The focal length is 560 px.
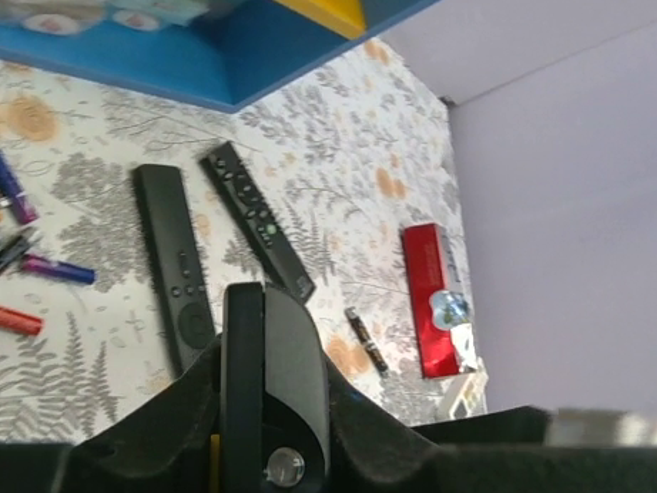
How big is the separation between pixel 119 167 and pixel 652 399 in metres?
0.713

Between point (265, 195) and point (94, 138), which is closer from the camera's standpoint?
point (94, 138)

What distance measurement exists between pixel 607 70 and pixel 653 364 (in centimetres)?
44.1

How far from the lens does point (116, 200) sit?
0.361 m

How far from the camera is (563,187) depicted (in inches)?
34.82

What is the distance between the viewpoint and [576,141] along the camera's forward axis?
0.893m

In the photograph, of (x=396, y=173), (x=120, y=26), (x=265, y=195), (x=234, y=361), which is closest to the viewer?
(x=234, y=361)

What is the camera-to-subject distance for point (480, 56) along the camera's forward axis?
3.017 ft

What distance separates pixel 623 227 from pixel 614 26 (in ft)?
0.997

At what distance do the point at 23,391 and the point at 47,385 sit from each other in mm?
14

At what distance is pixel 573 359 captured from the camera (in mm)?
805

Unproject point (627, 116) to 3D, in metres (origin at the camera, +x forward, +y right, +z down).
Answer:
(0.861, 0.431, -0.187)

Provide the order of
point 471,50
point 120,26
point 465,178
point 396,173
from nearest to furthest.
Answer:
point 120,26 → point 396,173 → point 471,50 → point 465,178

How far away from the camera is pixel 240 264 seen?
17.63 inches

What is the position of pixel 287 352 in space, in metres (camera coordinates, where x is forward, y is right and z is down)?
(0.074, -0.006, 0.014)

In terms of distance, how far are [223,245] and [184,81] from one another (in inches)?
5.09

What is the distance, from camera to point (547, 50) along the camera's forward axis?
3.020 feet

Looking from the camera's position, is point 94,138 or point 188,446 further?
point 94,138

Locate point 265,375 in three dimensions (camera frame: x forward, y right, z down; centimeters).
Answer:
(7.2, -0.8, 1.7)

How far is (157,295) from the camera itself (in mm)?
367

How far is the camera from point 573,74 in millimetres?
925

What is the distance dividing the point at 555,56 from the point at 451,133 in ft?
0.639

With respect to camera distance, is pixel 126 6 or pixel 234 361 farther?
pixel 126 6
